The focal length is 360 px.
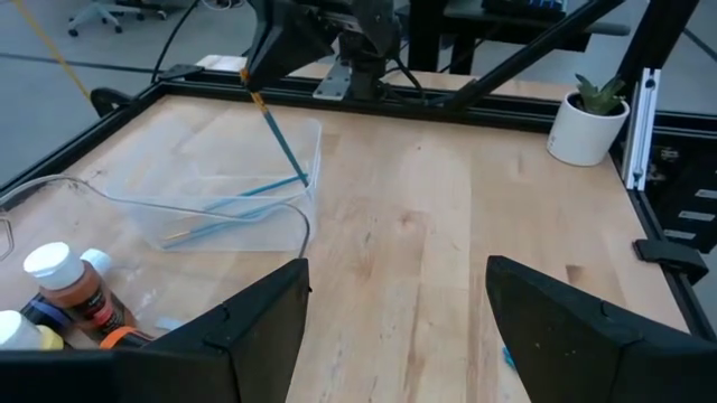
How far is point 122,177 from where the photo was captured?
478 millimetres

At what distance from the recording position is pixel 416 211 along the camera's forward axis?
42.2 cm

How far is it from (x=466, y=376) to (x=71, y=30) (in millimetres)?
4762

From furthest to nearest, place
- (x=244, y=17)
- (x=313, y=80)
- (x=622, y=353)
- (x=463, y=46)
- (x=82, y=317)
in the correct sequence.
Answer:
(x=244, y=17) → (x=463, y=46) → (x=313, y=80) → (x=82, y=317) → (x=622, y=353)

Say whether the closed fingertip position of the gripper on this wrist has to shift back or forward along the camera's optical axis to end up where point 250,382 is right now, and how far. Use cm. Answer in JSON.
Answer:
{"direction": "back", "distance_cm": 4.4}

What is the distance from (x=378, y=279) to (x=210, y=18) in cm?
429.6

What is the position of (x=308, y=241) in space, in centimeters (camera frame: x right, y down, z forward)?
(-5.6, 3.8, 38.6)

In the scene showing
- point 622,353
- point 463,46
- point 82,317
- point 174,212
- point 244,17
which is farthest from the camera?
point 244,17

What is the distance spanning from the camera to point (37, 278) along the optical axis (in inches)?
9.44

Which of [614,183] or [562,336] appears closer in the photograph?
[562,336]

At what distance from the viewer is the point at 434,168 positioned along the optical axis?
1.579ft

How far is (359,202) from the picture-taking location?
0.43 meters

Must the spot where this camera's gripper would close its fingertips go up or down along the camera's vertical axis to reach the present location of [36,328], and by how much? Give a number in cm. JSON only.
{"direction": "down", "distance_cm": 5.8}

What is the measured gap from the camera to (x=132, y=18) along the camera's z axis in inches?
151.94

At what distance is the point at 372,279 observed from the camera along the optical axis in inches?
13.93

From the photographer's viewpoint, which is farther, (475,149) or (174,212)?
(475,149)

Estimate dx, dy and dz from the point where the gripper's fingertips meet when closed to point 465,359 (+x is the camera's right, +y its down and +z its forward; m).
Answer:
(0.075, 0.107, 0.184)

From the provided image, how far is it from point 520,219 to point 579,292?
0.36 meters

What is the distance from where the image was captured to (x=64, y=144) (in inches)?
19.78

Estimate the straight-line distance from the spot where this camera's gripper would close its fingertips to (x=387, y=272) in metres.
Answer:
0.26

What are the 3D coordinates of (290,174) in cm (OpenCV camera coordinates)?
(-9.2, -4.1, 47.6)

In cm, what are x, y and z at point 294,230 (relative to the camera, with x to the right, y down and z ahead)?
(-6.8, 2.5, 36.8)

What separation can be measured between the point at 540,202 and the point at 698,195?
1.021 feet

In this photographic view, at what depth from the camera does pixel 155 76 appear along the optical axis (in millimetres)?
658

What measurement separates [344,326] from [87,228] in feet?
1.05

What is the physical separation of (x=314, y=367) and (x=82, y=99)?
3072 millimetres
